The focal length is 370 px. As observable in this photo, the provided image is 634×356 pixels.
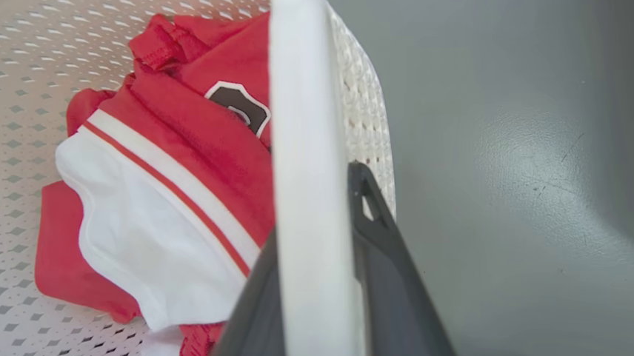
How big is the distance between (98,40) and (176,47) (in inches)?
2.41

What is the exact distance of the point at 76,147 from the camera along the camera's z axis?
0.187m

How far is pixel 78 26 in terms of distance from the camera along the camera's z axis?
0.191 m

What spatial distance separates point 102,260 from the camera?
194mm

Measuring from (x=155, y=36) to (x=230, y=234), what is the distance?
0.356 ft

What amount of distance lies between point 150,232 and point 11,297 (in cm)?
13.6

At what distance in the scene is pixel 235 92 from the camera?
0.179 meters

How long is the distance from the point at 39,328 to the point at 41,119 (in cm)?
13.3

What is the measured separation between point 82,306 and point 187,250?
12.4 cm

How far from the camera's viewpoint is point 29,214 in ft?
0.786

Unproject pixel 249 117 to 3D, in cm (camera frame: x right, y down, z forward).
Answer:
(-3.5, -3.1, 18.3)

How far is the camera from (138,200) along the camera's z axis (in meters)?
0.175

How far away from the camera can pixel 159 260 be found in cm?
17.7

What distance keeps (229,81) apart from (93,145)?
3.05 inches

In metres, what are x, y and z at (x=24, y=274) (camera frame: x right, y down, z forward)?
(-0.190, 0.063, 0.235)

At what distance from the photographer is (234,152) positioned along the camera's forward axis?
173 millimetres

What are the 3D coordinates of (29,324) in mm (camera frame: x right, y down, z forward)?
(-176, 90, 224)

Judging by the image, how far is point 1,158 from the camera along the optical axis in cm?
22.8
